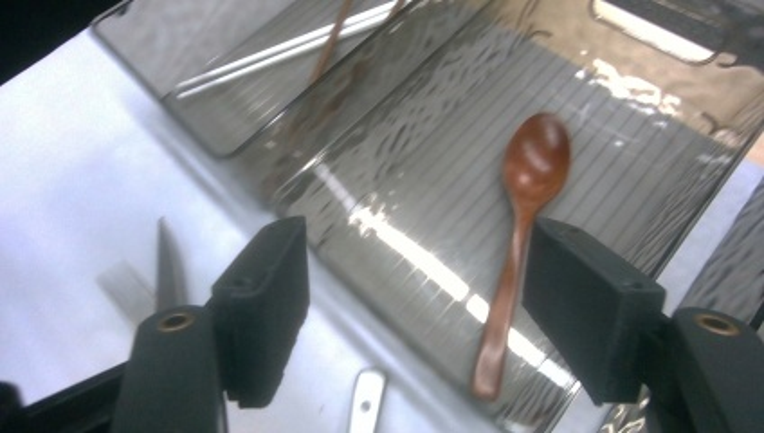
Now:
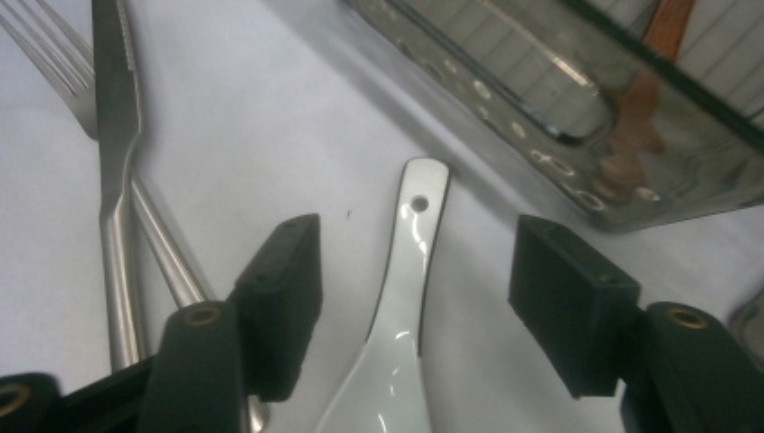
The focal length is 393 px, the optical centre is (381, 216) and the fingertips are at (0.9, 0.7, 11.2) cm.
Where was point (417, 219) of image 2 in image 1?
[363, 417]
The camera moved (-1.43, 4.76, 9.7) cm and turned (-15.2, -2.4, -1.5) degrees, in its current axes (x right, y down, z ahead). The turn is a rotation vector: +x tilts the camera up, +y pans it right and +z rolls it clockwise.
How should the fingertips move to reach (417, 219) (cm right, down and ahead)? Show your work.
Same point in image 1: (363, 417)
Lens distortion: small
Corrected for the turn = (363, 417) rotated by (15.2, 2.4, 1.5) degrees = (377, 298)
Disparity in y = 298 - 219 = 79 px
Pixels from centre = 298 - 216 = 82 px
Depth = (focal length × move down - pixels from centre × move ahead) / disparity = (393 × 4.76 - 82 × 9.7) / 79 = (1870.68 - 795.4) / 79 = 1075.28 / 79 = 13.6 cm
Right of the camera = (x - centre x) × depth / focal length = (417 - 381) × 13.6 / 393 = 1.2 cm
Down from the camera = (y - centre y) × depth / focal length = (219 - 216) × 13.6 / 393 = 0.1 cm
From the fingertips = (right, down, depth) - fingertips = (1.2, 0.1, 13.6) - (0.9, 0.7, 11.2) = (0.3, -0.6, 2.4) cm
Between the fingers? no
